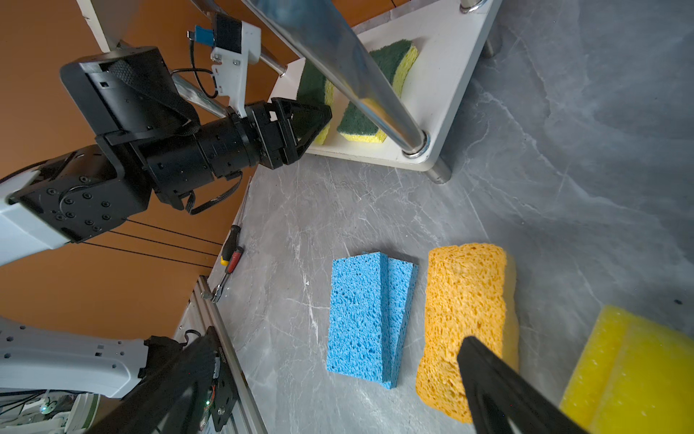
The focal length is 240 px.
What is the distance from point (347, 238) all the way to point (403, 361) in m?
0.163

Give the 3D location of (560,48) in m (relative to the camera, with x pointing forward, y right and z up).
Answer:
(0.244, 0.224, 0.153)

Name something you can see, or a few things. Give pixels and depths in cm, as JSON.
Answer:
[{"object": "orange sponge", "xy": [462, 300], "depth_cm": 17.5}]

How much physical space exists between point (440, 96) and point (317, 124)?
0.142 meters

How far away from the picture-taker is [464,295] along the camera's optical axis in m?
0.175

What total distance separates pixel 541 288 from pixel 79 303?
0.895 meters

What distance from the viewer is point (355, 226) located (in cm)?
36.1

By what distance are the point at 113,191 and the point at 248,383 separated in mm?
357

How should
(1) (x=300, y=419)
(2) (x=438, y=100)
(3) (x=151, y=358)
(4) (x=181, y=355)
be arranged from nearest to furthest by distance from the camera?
1. (4) (x=181, y=355)
2. (2) (x=438, y=100)
3. (1) (x=300, y=419)
4. (3) (x=151, y=358)

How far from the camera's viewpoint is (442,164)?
0.872ft

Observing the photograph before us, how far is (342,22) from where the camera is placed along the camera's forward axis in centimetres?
16.2

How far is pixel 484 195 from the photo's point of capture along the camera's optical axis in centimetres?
25.0

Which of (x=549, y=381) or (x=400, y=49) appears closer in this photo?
(x=549, y=381)

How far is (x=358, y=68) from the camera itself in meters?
0.180

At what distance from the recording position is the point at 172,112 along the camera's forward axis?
220mm

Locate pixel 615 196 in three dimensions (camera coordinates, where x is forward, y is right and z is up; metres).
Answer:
(0.184, 0.211, 0.010)

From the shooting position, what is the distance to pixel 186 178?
0.247 m

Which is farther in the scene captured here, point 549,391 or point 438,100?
point 438,100
